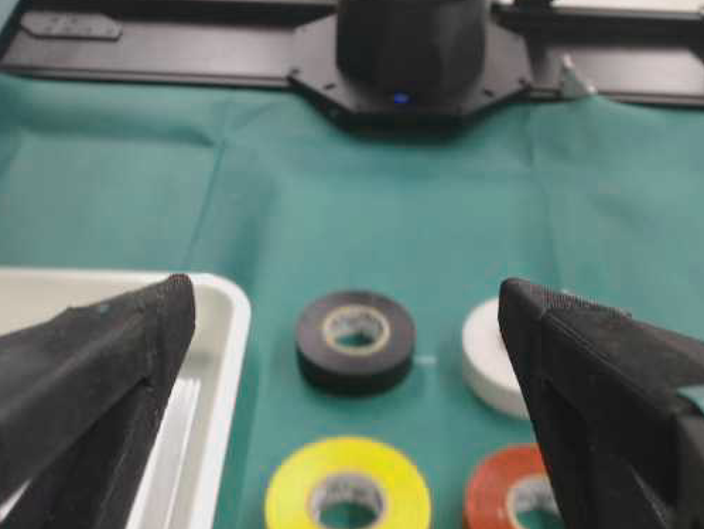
**Question:** In this picture, how far from the camera is the spot at 352,518 (mm)? Format: JSON
**Answer:** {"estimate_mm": 431}

**Question:** Now determine: the spot at 701,283 or the spot at 34,88, which is farther from the camera? Format: JSON
**Answer:** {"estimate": "spot at 34,88"}

**Question:** Find the distance between the spot at 701,283 and the spot at 352,260. [mm] Format: JSON
**Answer:** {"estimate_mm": 225}

**Question:** Which is closer to where the photo was taken from, the spot at 347,74 or the spot at 287,294? Format: JSON
**Answer:** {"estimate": "spot at 287,294"}

**Question:** Depth to the spot at 618,36, please. [mm] Format: JSON
**Answer:** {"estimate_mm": 867}

**Question:** Tell me how far into the scene the spot at 352,260 sits, measured from the camera. [mm] Format: JSON
**Answer:** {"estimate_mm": 588}

